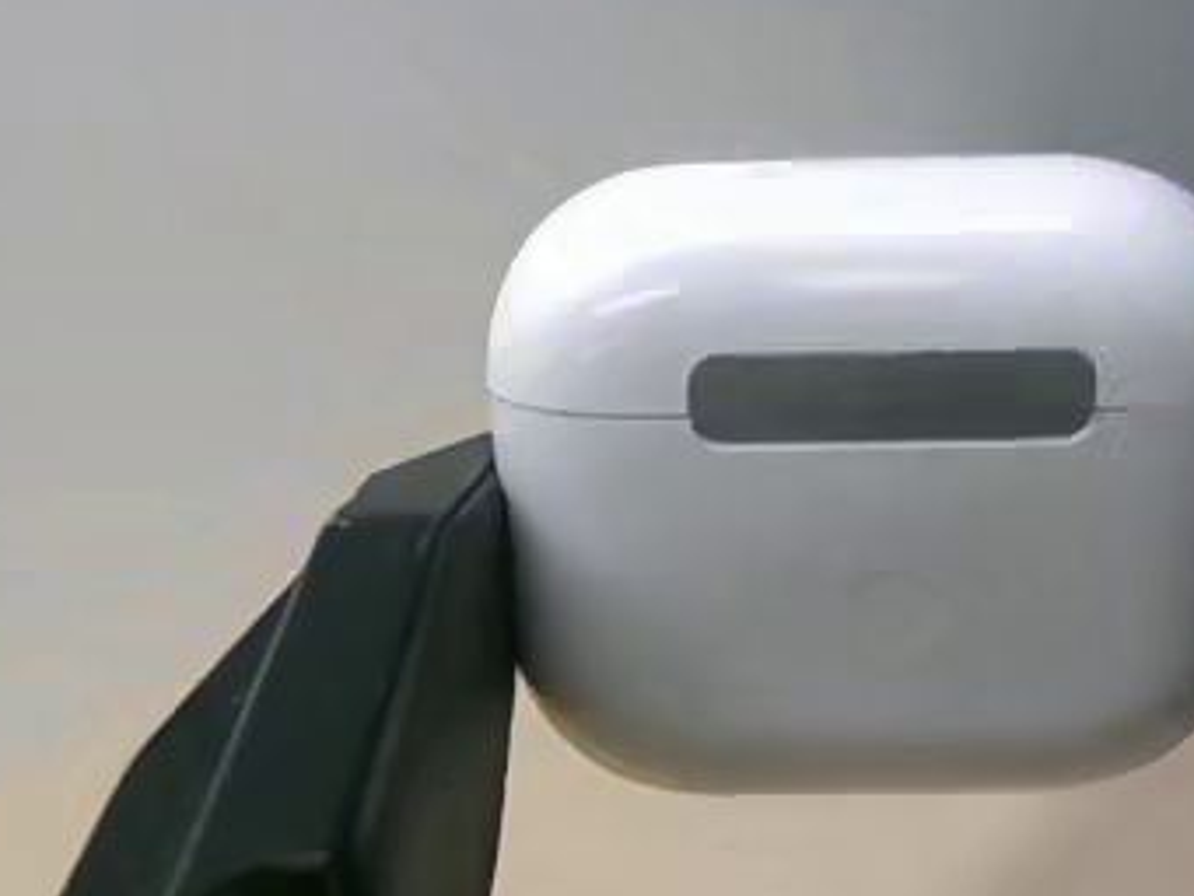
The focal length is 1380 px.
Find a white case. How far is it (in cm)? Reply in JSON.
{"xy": [880, 453], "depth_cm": 8.3}
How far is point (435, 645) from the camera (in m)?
0.074
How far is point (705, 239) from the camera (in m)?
0.083
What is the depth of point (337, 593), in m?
0.074
